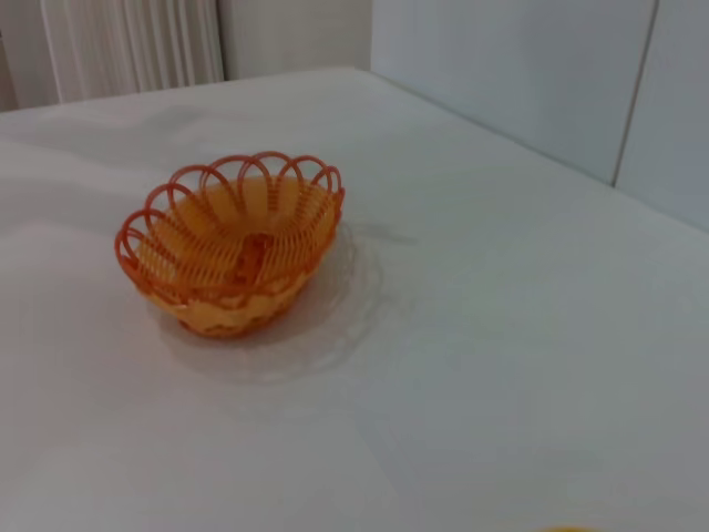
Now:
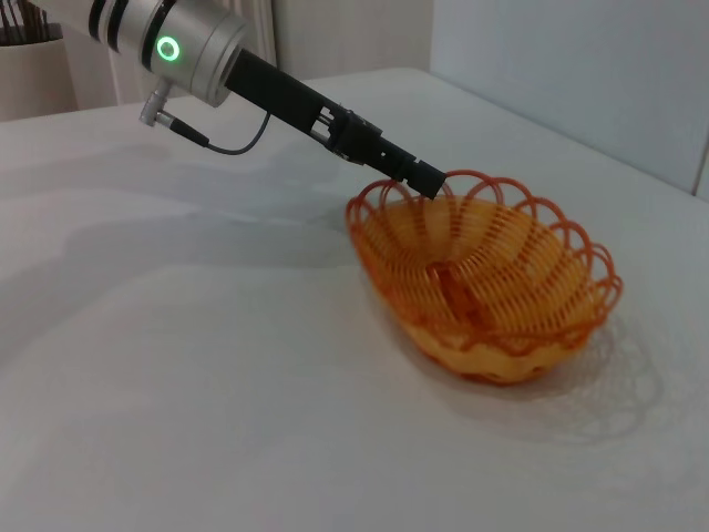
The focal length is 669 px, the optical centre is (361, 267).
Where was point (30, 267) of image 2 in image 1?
out of view
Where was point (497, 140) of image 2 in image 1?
[433, 135]
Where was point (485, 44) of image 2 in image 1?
[421, 44]
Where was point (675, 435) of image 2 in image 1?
[583, 399]
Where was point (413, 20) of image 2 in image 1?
[355, 20]
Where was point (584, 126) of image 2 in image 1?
[513, 122]
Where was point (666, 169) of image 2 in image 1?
[587, 160]
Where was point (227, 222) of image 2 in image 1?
hidden
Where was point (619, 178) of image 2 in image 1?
[545, 170]
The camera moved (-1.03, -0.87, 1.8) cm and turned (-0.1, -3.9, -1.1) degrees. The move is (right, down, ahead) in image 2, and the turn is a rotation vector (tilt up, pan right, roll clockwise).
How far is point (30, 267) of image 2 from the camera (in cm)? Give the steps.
Match in image 1: out of view, so can't triangulate
Depth by eye ≈ 42.8 cm
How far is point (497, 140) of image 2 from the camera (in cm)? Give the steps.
Match in image 1: (433, 135)
Lens distortion: small
Corrected for the turn = (433, 135) rotated by (0.1, 3.9, 1.1) degrees = (482, 134)
Parallax in x = 482 − 497 = -15 px
Pixels from centre = 482 − 361 = 121 px
Depth = (focal length × move right − pixels from centre × move ahead) ÷ parallax = (669 × (-1.03) − 121 × 1.8) ÷ (-15) = (-689.07 − 217.8) ÷ (-15) = -906.87 ÷ (-15) = 60.5 cm
